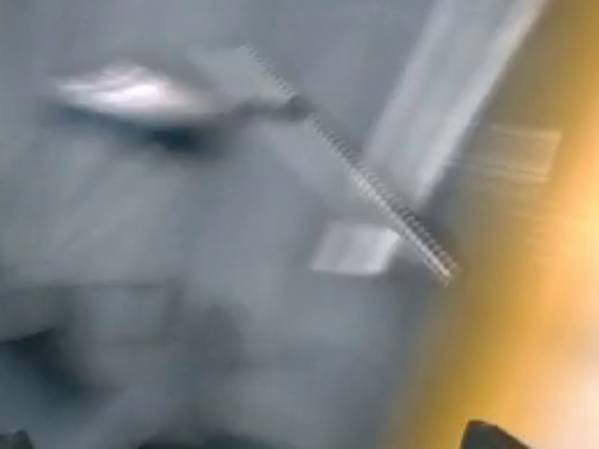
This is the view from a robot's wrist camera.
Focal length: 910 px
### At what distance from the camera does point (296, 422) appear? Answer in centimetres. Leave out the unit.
32.4

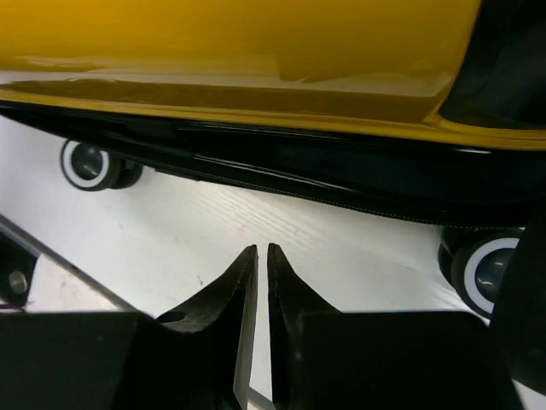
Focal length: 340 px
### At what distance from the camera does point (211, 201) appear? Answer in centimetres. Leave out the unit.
30.8

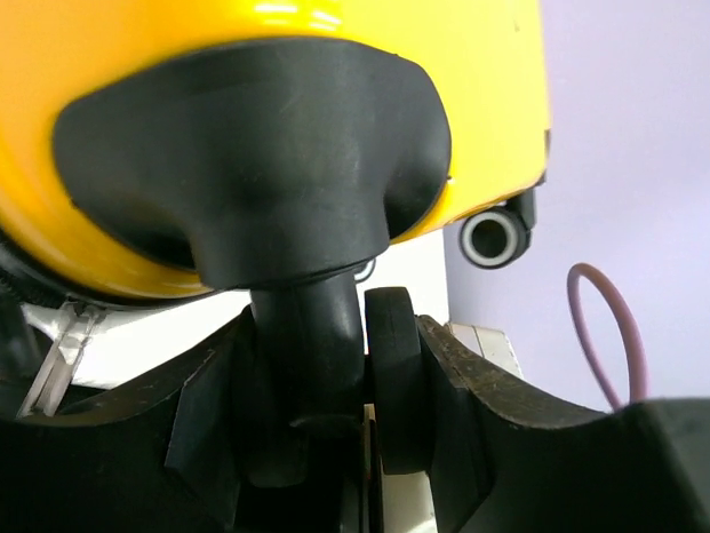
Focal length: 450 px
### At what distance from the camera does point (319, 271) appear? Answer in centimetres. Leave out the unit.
9.4

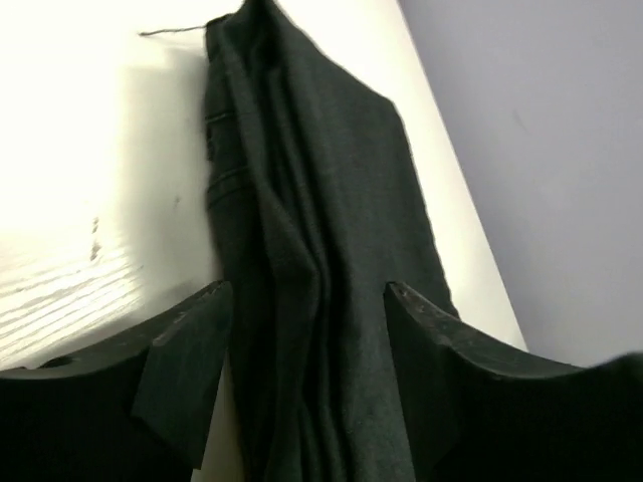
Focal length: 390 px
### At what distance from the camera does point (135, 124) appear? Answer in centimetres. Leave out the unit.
18.0

